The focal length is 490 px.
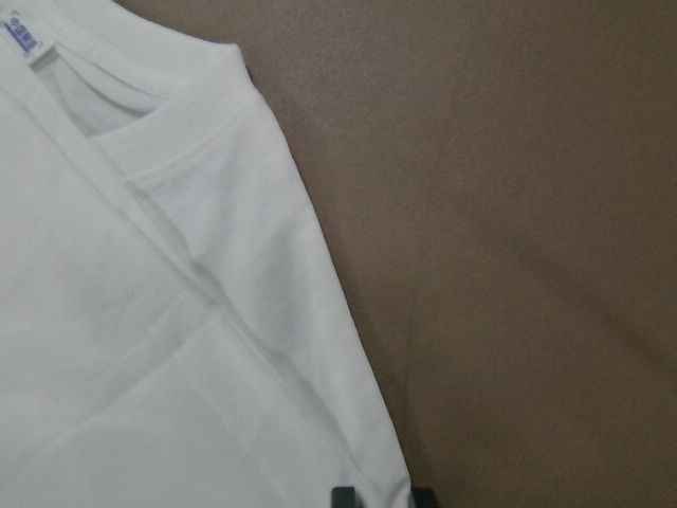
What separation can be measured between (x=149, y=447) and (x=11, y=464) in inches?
2.10

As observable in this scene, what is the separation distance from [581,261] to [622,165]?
3.4 cm

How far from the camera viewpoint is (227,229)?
17.5cm

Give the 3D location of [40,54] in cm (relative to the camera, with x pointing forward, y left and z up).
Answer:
(20.3, 12.5, 8.3)

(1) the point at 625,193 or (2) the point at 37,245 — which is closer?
(1) the point at 625,193

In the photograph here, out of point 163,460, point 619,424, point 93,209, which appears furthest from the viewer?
point 93,209

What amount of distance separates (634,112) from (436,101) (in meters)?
0.064

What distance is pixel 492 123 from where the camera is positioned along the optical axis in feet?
0.549

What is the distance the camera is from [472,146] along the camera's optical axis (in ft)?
0.549

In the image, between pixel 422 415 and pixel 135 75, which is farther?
pixel 135 75

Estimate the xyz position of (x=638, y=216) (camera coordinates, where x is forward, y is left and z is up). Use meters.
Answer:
(0.154, -0.094, 0.011)

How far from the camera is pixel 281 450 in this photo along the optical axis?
0.160 metres

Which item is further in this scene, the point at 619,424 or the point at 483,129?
the point at 483,129

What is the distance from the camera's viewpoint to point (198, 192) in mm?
180

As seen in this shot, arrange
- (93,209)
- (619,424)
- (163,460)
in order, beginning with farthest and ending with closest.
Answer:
(93,209)
(163,460)
(619,424)

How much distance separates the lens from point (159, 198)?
18.3cm

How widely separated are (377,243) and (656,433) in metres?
0.101

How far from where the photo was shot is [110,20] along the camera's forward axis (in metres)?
0.199

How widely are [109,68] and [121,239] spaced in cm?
7.1

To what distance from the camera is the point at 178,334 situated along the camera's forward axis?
0.170 metres

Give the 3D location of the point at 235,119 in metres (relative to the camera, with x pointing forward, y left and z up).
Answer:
(0.182, 0.039, 0.050)

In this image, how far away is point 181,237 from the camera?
17.8cm
